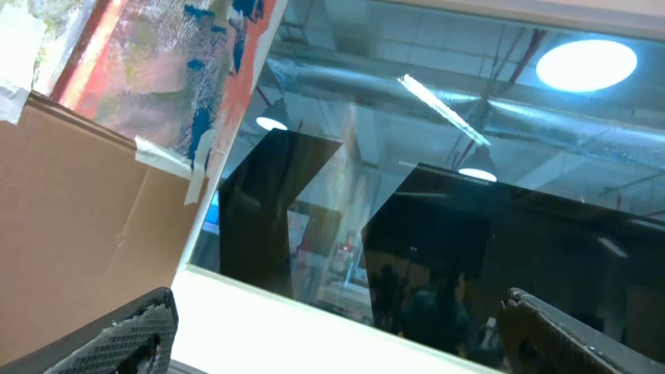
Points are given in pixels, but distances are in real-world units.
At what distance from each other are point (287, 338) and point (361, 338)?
0.561ft

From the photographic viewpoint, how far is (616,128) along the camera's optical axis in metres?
0.843

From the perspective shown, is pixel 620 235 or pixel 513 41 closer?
pixel 620 235

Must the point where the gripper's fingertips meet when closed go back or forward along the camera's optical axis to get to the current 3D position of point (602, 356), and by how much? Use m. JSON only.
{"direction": "back", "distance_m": 0.035}

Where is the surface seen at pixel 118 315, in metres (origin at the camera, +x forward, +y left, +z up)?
(0.074, 0.048, -0.028)

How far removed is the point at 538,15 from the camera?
35.89 inches

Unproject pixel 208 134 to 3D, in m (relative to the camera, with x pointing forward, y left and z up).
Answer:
(0.838, 0.314, 0.132)

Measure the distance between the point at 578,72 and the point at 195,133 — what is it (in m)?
0.999

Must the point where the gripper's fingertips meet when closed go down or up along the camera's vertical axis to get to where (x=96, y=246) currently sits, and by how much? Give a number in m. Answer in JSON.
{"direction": "down", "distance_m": 0.072}

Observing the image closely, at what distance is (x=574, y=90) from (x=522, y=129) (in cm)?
17.9

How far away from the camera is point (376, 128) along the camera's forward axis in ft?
3.009

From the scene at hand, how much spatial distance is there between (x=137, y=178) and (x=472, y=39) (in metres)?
0.923

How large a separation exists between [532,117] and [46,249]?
1062 millimetres

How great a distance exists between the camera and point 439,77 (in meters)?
0.933

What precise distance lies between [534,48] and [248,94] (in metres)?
0.811

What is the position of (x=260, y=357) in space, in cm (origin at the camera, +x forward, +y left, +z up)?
(77.8, 17.2, -39.5)

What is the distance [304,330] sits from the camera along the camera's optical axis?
2.557ft

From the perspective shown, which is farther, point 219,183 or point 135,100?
point 219,183

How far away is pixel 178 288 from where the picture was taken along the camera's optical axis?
2.783ft

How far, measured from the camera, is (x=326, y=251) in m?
0.856

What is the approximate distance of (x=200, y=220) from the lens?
35.29 inches

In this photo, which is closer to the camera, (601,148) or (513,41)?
(601,148)

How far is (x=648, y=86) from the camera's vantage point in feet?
2.824

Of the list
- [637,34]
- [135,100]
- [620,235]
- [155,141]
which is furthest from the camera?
[637,34]

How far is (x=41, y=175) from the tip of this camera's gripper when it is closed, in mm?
574

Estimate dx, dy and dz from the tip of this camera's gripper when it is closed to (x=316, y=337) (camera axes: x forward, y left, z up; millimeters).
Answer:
(677, 41, -310)

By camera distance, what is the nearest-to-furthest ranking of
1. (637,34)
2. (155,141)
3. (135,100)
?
(135,100)
(155,141)
(637,34)
